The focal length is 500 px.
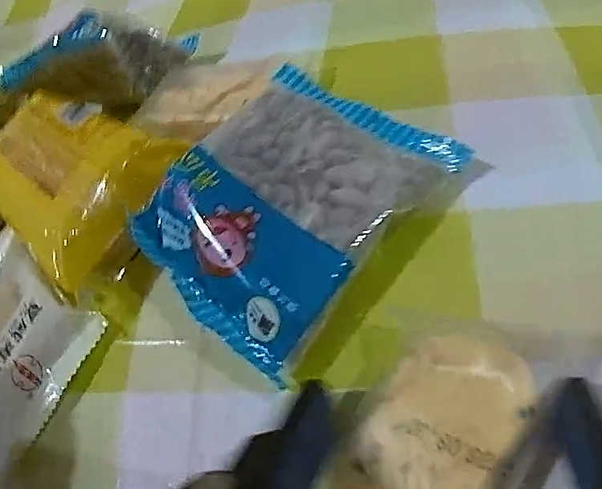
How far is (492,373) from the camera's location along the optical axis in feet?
0.34

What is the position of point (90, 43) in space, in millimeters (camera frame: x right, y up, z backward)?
(-99, 87, -196)

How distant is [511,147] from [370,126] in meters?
0.05

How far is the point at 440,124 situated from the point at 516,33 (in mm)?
75

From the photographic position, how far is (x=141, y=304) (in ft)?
0.56

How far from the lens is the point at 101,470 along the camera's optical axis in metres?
0.14

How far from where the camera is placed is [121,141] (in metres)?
0.17

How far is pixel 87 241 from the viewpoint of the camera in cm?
15.9

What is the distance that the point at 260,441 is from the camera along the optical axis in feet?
0.32

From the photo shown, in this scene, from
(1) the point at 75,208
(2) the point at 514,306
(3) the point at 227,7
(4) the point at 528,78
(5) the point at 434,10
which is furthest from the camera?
(3) the point at 227,7

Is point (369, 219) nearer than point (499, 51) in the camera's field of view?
Yes

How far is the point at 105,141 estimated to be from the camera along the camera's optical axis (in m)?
0.17

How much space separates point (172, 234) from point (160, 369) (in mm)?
43

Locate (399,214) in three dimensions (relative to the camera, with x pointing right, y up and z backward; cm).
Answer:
(2.9, 0.9, -14.7)

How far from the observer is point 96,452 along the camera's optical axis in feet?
0.47

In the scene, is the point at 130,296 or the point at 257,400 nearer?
the point at 257,400

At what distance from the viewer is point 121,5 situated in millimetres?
345

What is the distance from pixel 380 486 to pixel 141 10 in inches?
13.86

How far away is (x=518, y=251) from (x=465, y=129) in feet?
0.19

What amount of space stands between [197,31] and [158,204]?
0.17 meters

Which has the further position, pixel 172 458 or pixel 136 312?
pixel 136 312

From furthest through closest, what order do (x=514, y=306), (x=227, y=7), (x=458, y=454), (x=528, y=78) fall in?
(x=227, y=7)
(x=528, y=78)
(x=514, y=306)
(x=458, y=454)

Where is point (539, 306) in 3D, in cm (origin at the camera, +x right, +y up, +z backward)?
(6.7, -1.7, -12.8)
